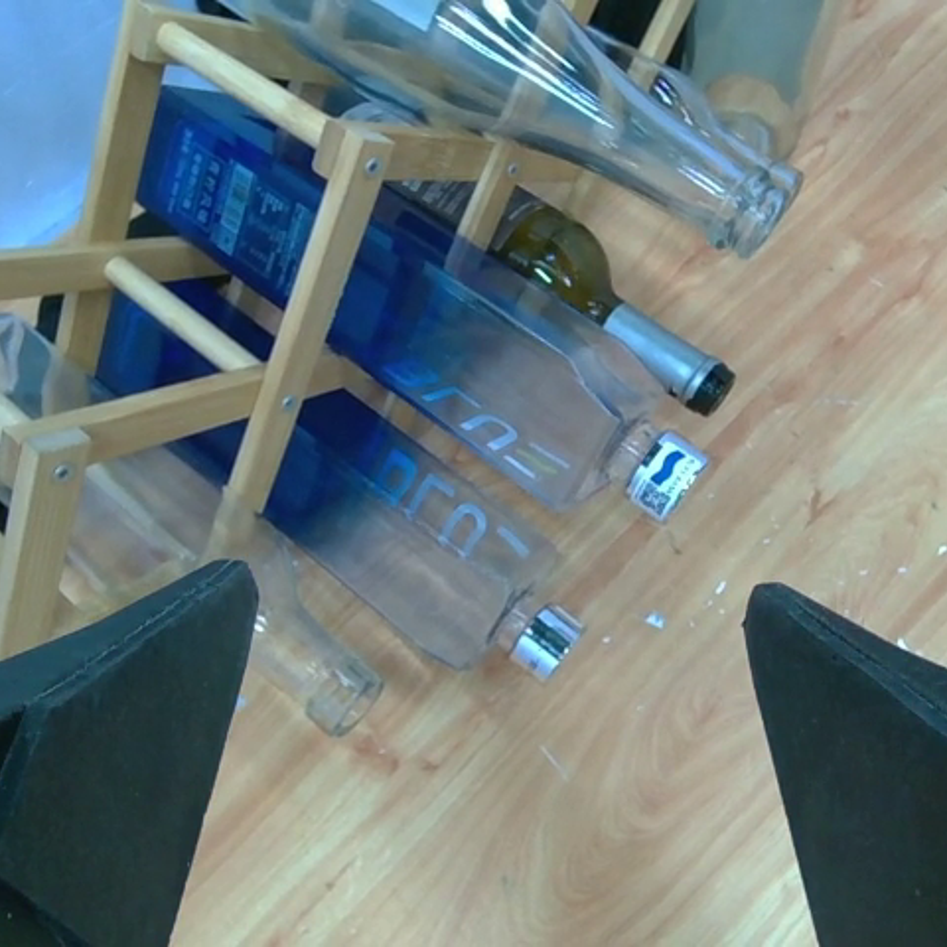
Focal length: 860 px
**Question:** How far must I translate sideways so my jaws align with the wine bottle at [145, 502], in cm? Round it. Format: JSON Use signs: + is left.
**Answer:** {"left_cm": 14}

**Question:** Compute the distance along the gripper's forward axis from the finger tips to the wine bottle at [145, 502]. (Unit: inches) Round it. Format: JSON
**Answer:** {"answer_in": 5}

